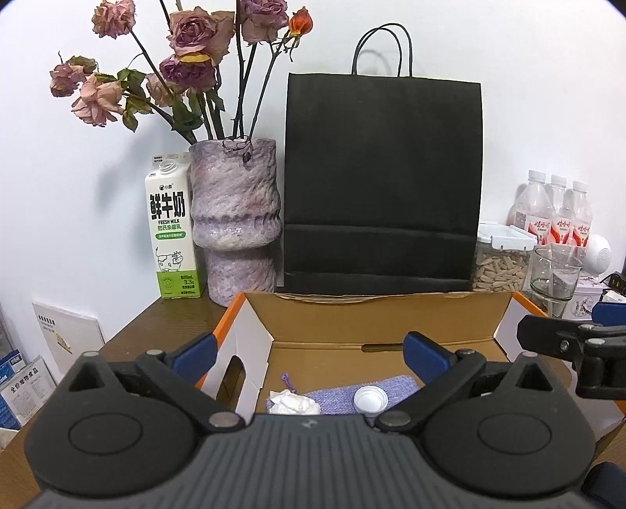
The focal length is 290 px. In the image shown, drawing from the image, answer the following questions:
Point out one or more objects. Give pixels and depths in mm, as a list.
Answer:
- desk (164, 325): 376 mm
- knitted cloth (340, 394): 251 mm
- milk carton (172, 235): 422 mm
- cardboard box (376, 319): 319 mm
- bottle cap (371, 399): 235 mm
- vase (237, 223): 375 mm

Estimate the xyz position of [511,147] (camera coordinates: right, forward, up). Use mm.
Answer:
(354, 395, 201)

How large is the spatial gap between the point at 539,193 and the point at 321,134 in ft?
1.24

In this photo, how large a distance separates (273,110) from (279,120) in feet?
0.07

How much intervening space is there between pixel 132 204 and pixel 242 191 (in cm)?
33.0

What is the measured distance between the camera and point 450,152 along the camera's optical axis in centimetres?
31.7

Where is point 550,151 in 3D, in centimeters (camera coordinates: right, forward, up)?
(45.0, 37.9, 20.7)

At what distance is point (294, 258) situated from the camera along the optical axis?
1.269 feet

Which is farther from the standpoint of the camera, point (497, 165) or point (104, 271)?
point (104, 271)

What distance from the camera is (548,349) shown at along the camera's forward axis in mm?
104

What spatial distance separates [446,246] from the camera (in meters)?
0.35

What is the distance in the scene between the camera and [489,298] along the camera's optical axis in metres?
0.30

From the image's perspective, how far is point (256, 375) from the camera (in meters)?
0.26

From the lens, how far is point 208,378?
192 mm

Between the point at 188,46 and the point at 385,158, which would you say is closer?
the point at 188,46

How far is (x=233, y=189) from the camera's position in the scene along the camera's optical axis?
0.36 meters

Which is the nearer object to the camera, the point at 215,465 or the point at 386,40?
the point at 215,465

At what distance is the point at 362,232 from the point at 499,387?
315 mm
